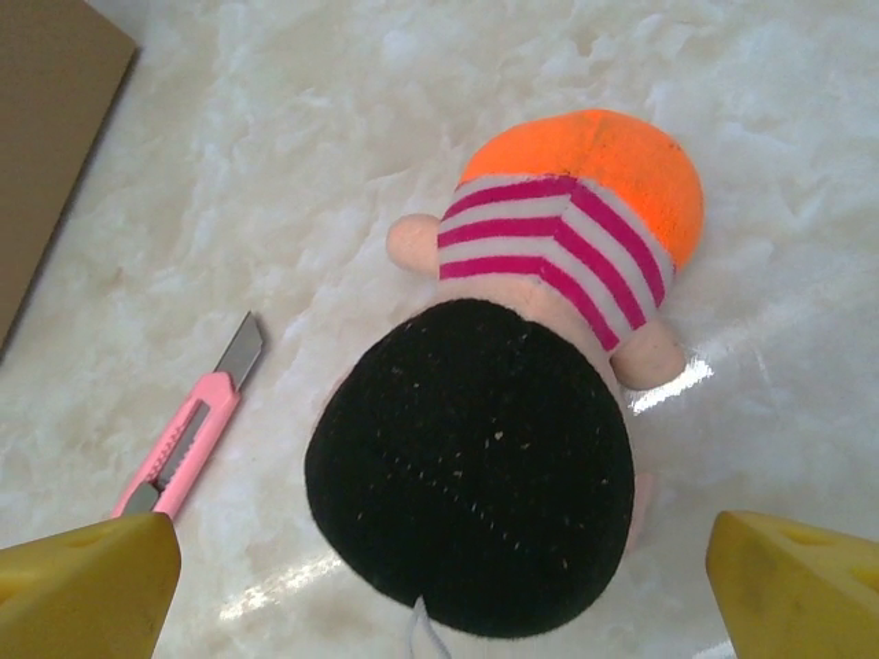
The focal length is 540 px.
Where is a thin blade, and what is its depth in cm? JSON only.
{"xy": [239, 357], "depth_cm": 26.0}
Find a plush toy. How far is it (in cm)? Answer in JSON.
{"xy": [471, 481], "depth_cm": 13.6}
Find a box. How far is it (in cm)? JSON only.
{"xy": [65, 58], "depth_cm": 27.8}
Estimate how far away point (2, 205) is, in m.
0.277
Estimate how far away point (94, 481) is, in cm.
27.9
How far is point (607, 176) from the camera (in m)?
0.158
